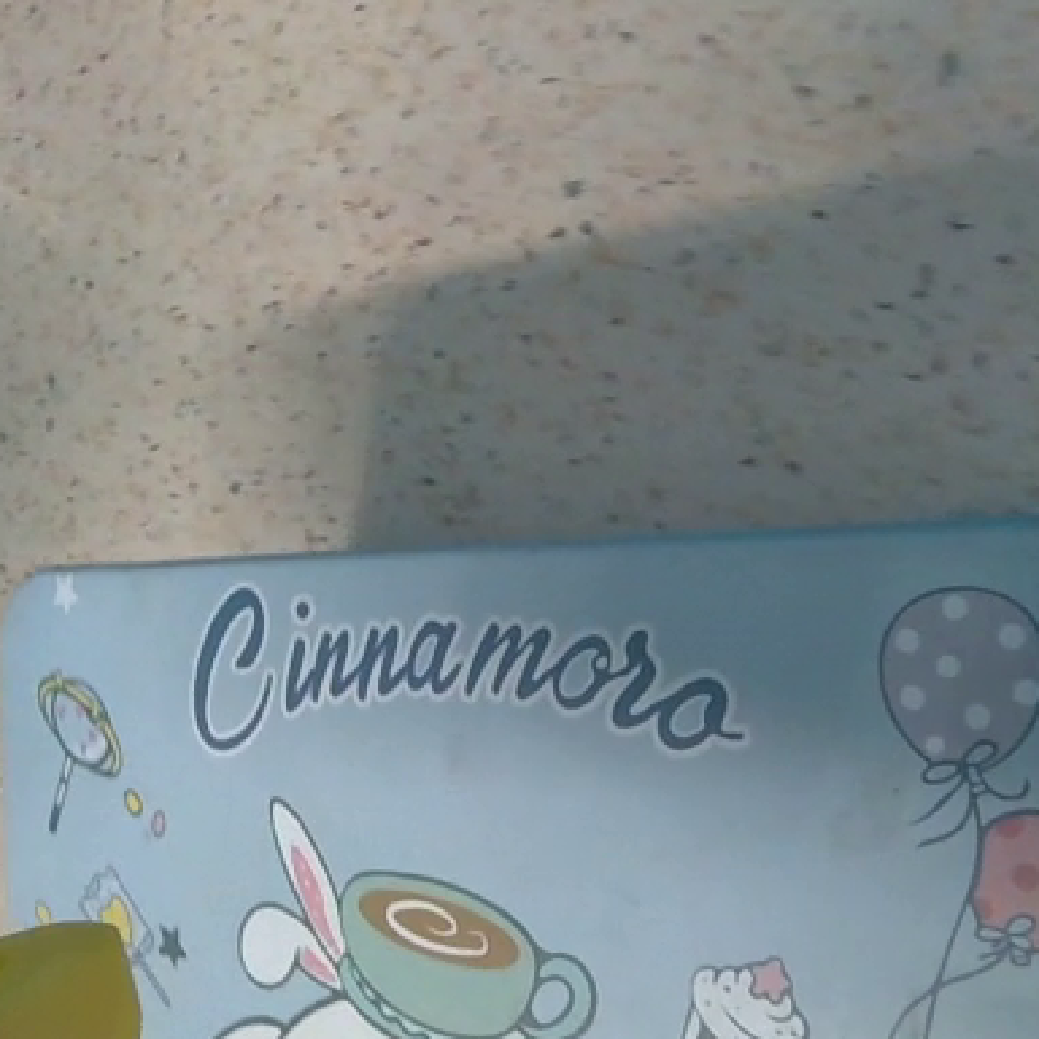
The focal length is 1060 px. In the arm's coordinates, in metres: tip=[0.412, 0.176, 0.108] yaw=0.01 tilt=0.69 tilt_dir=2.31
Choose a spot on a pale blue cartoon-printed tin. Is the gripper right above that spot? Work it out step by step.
Pale blue cartoon-printed tin: at (646, 875)
Spot straight below the gripper: (719, 912)
Offset right in the picture ≈ -0.009 m
Offset up in the picture ≈ 0.003 m
Picture right, in the arm's axes = (cos(yaw), sin(yaw)) = (cos(0.01), sin(0.01)) = (1.000, 0.010)
Picture up, in the arm's axes = (-sin(yaw), cos(yaw)) = (-0.010, 1.000)
Move = offset right × picture right + offset up × picture up = -0.009 × (1.000, 0.010) + 0.003 × (-0.010, 1.000) = (-0.009, 0.003) m
Target = tip + move = (0.412, 0.176) + (-0.009, 0.003) = (0.403, 0.179) m
Distance to move = √((-0.009)² + 0.003²) = 0.009 m
Lined up (within 0.02 m)? 0.009 < 0.02, so yes
